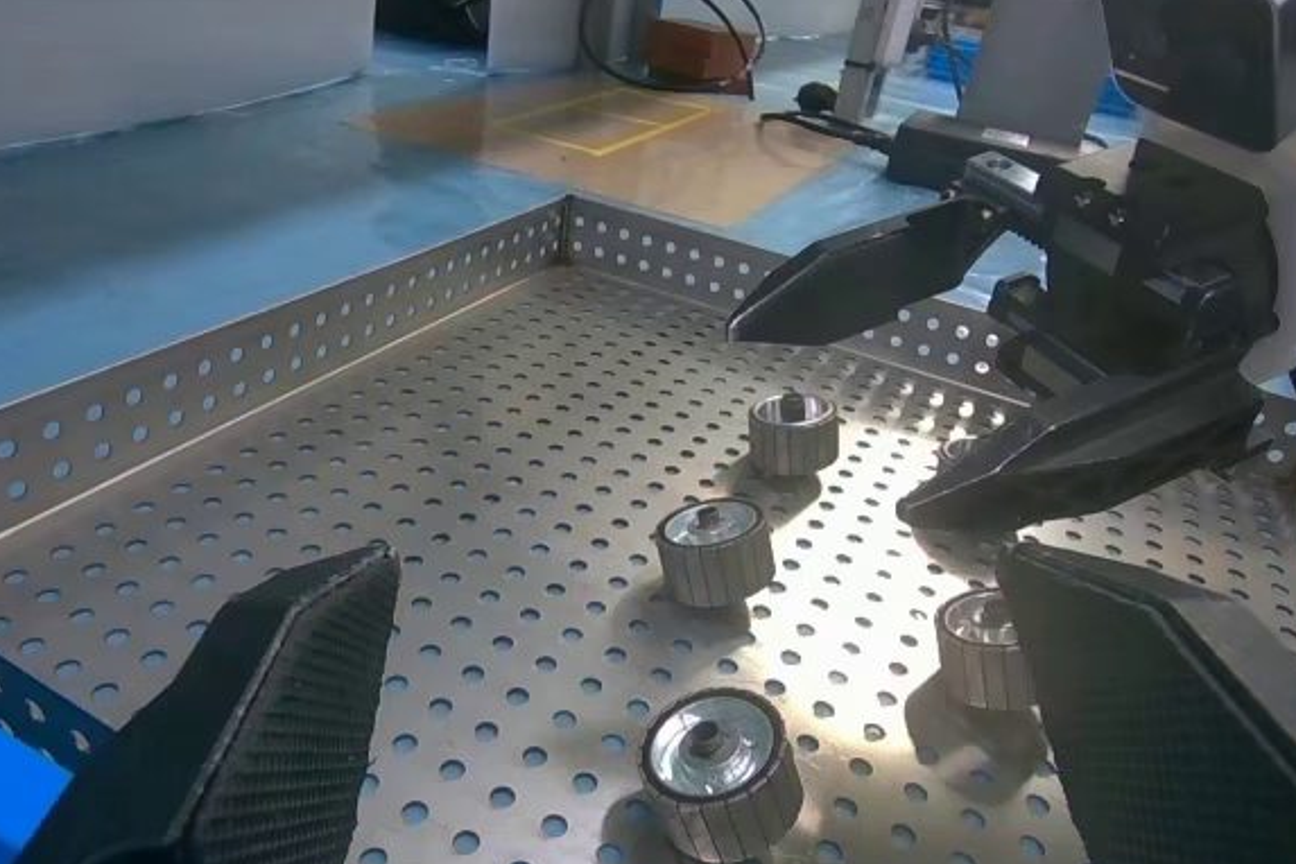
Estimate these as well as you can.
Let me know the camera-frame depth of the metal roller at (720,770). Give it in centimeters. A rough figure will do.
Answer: 20 centimeters
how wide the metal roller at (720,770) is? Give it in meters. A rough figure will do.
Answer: 0.03 meters
